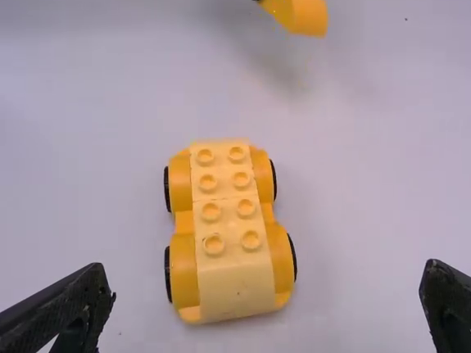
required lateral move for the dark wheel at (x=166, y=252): Left.
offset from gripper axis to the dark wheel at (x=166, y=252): Left: 4.6 centimeters and down: 3.1 centimeters.
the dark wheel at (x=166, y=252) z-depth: 15.1 centimeters.
